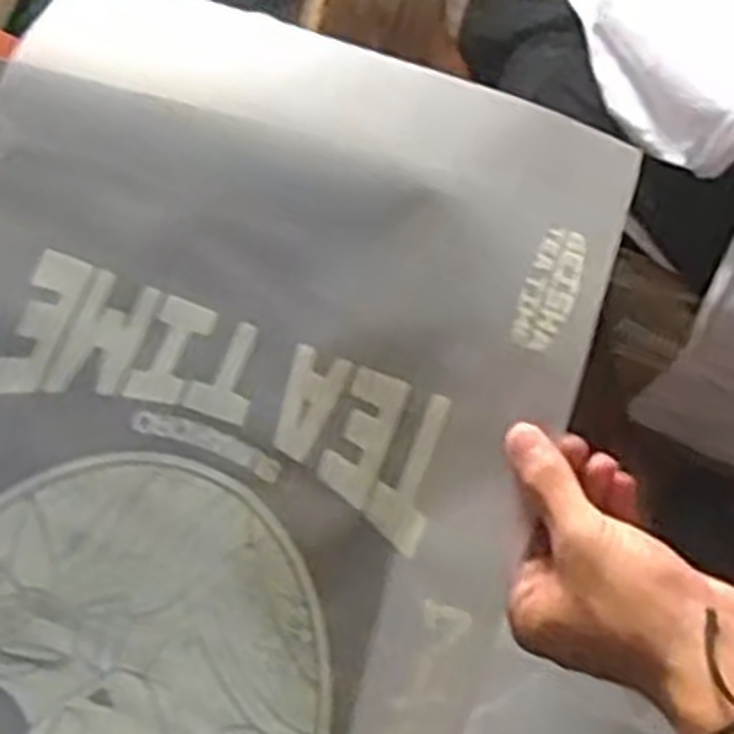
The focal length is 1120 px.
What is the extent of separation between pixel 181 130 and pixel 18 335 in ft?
0.396

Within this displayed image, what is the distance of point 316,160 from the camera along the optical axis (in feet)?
1.749

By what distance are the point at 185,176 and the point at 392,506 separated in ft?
0.600

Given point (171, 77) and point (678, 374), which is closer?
point (171, 77)

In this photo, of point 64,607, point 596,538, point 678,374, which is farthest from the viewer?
point 678,374

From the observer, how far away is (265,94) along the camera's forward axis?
54.3 cm

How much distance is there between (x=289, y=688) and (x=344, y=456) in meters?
0.101

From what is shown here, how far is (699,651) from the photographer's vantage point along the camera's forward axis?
0.426 m

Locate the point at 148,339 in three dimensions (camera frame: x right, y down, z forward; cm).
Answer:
(-10.0, -1.5, 53.4)

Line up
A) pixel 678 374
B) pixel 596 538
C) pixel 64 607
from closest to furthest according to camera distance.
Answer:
pixel 596 538, pixel 64 607, pixel 678 374

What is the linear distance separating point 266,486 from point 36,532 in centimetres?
10.2

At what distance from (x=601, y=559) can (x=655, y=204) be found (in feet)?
1.452

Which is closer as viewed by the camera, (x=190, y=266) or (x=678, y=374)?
(x=190, y=266)

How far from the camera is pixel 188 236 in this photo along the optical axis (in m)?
0.533

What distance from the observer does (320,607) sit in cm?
51.4

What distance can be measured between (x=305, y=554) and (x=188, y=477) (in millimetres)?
63

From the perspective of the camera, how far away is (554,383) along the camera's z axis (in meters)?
0.508

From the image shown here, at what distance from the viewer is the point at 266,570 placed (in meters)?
0.517

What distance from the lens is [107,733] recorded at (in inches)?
20.15

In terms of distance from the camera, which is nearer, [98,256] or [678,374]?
[98,256]

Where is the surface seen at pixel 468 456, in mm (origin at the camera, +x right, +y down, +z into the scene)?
(47, 39, 511)

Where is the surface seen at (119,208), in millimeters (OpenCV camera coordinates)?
(-116, -77, 538)

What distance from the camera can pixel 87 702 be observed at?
1.692ft
